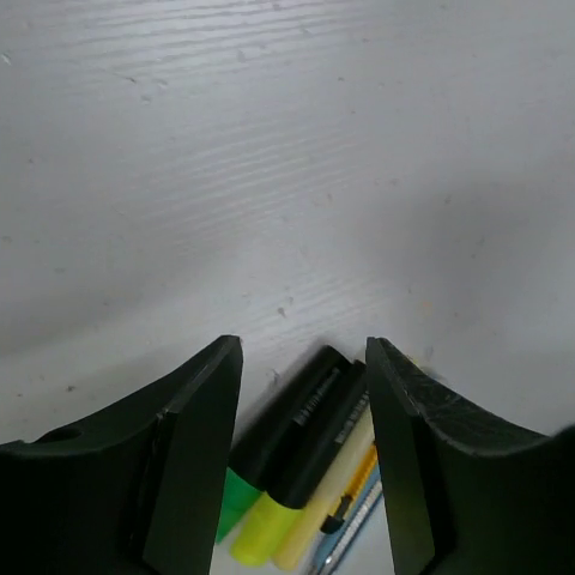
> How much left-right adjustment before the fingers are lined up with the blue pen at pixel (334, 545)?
Right 1.3 cm
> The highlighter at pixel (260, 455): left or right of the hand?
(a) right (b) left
(b)
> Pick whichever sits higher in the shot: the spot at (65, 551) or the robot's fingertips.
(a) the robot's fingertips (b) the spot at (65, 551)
(a)
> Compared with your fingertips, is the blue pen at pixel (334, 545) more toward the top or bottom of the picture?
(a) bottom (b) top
(a)
